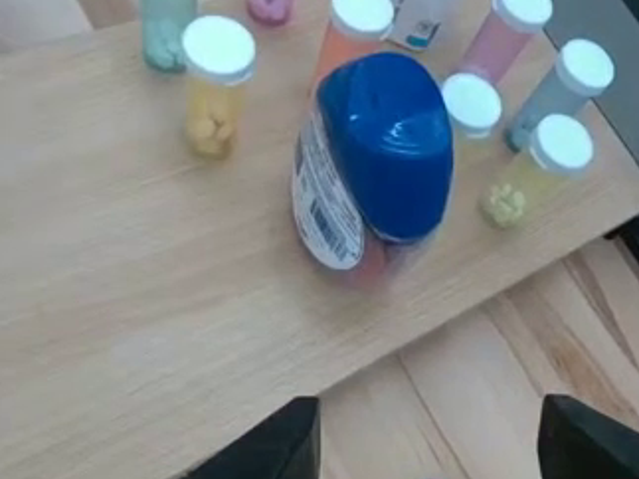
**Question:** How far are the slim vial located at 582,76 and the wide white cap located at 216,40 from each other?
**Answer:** 16.0 cm

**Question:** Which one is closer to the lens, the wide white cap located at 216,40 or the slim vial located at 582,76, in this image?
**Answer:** The wide white cap

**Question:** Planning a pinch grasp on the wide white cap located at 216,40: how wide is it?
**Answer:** 2.6 cm

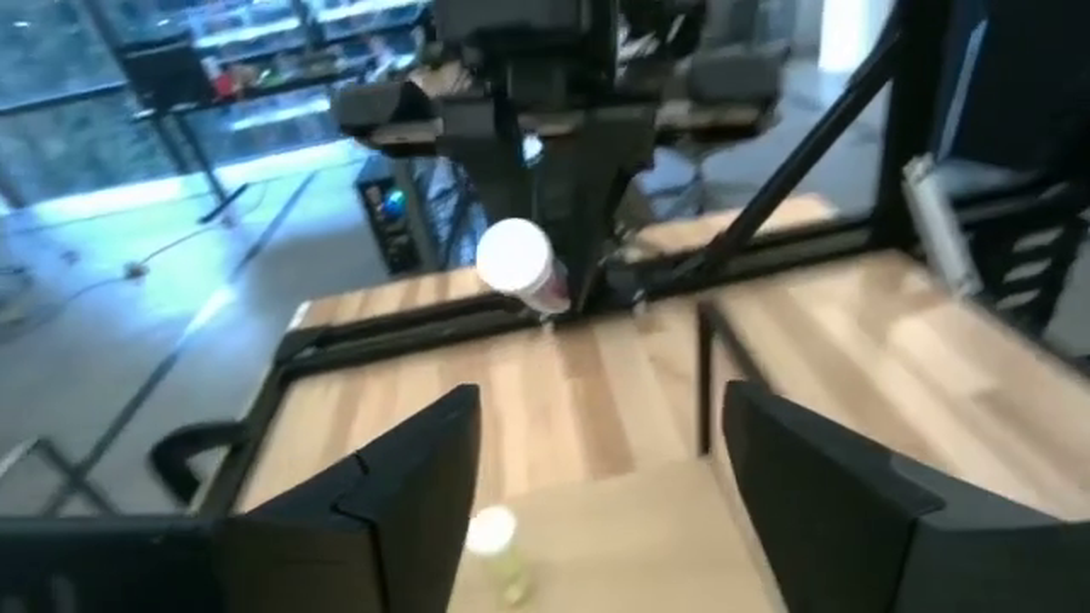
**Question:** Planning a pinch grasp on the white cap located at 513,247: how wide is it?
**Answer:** 2.5 cm

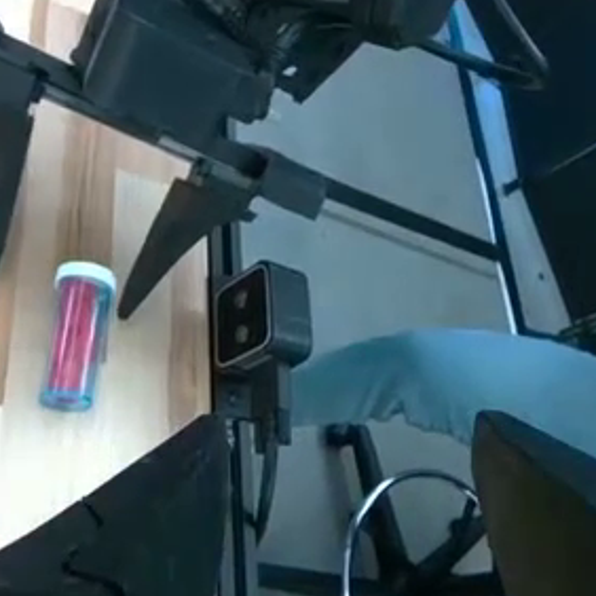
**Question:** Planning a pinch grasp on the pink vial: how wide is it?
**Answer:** 2.3 cm

